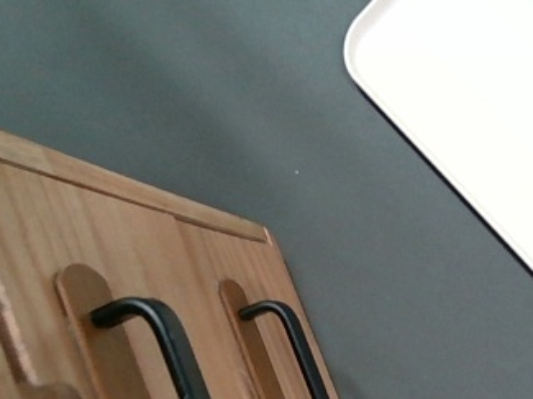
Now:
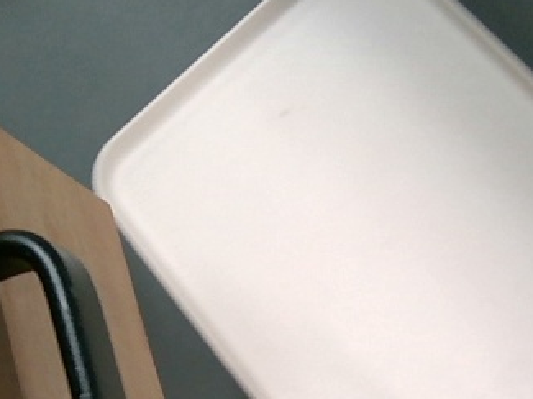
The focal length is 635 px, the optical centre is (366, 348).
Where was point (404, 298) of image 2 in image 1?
out of view
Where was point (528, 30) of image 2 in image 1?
out of view
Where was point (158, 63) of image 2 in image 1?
out of view
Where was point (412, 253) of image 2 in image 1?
out of view
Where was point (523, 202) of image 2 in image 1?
out of view
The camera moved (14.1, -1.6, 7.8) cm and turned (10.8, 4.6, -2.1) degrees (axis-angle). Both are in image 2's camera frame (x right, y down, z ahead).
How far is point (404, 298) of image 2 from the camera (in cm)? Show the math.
In image 1: out of view, so can't triangulate
Depth ≈ 40.4 cm
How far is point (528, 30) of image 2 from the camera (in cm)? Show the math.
In image 1: out of view, so can't triangulate
Depth ≈ 41.2 cm
